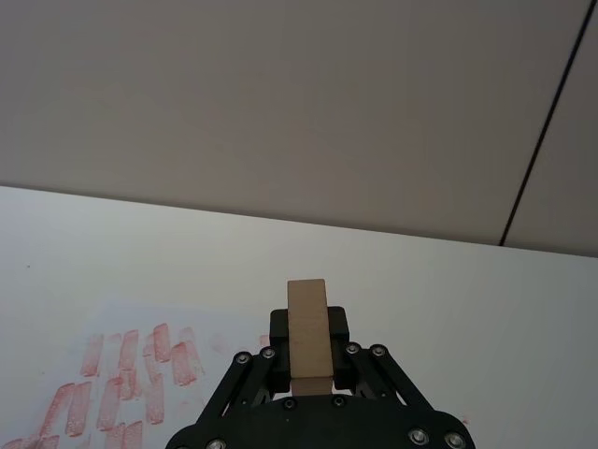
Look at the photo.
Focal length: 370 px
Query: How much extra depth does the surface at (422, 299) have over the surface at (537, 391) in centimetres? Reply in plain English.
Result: 6.7 centimeters, approximately.
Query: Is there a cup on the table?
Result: No, there is no cup in view.
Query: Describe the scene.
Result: A black gripper holds a brown rectangular block above a white surface. Faded red streaks cover an area at the lower left. Behind the surface is a plain greyish-beige wall or panel with a dark line running down its right side.
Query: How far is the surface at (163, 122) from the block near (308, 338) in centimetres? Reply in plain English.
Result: Roughly 32.8 centimeters in a straight line.
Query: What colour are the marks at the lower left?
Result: Faded red
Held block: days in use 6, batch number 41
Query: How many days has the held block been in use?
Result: 6 days
